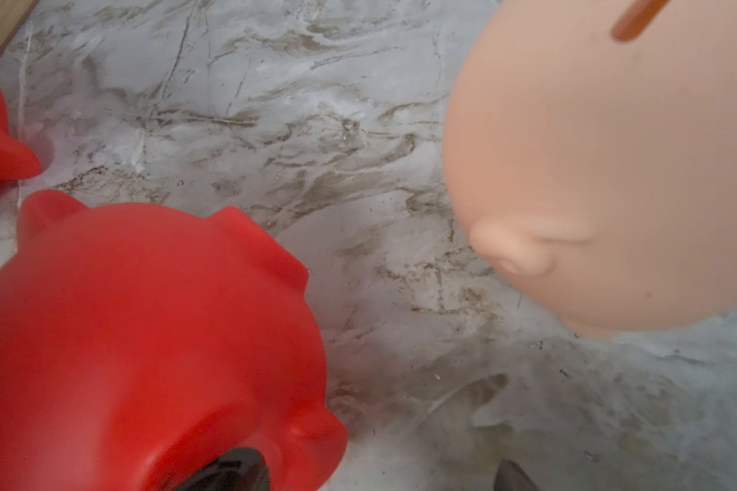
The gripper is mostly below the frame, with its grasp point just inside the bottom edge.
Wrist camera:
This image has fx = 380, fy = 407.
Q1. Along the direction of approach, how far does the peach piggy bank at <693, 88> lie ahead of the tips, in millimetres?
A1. About 10 millimetres

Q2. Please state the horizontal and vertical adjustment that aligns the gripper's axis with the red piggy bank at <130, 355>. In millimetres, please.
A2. 54 millimetres to the left, then 37 millimetres up

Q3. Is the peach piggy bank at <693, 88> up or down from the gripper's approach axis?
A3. Up

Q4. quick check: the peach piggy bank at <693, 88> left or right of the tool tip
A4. Right

